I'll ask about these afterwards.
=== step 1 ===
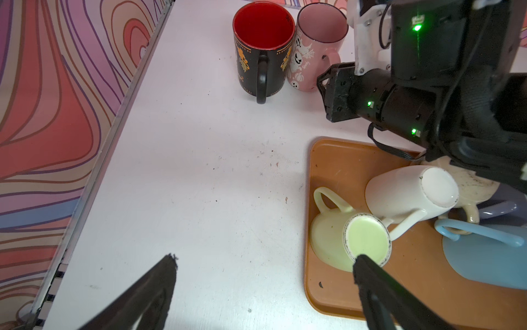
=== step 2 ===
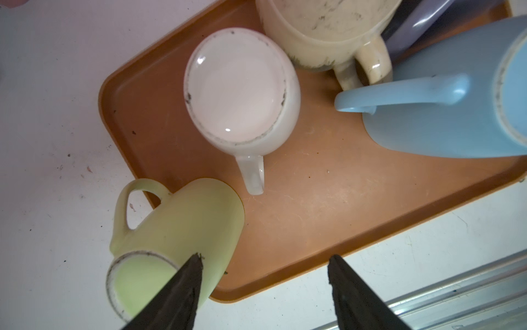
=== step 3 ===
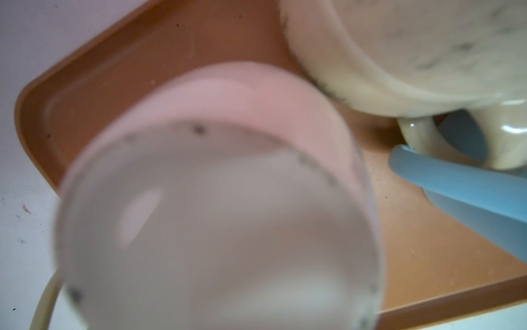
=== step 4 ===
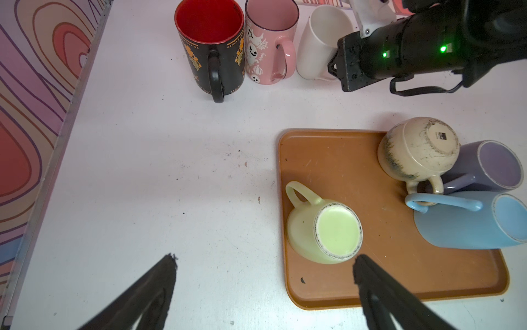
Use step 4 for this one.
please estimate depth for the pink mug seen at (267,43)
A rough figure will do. Approximately 29 centimeters.
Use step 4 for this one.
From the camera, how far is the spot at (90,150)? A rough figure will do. Approximately 31 centimeters.
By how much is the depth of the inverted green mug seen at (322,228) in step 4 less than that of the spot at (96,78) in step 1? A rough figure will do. 14 centimeters.
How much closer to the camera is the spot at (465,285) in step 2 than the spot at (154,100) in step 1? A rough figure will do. 16 centimeters.
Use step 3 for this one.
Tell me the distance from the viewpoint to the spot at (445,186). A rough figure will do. Approximately 8 centimeters.
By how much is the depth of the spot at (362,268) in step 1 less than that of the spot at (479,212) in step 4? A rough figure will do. 16 centimeters.
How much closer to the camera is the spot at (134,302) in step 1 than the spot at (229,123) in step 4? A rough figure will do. 29 centimeters.
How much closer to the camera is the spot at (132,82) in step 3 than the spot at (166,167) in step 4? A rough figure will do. 20 centimeters.
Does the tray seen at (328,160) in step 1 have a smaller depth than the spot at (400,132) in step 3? No.
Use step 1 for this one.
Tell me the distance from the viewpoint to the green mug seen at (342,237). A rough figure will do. Approximately 22 centimeters.
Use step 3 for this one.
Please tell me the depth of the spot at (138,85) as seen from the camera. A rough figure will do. Approximately 12 centimeters.
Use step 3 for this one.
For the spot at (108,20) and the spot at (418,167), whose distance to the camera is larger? The spot at (108,20).
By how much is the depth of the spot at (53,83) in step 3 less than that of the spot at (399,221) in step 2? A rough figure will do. 8 centimeters.
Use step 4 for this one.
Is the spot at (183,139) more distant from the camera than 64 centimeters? No.
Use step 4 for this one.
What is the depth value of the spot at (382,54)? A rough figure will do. Approximately 22 centimeters.
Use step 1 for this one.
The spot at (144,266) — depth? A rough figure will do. Approximately 28 centimeters.
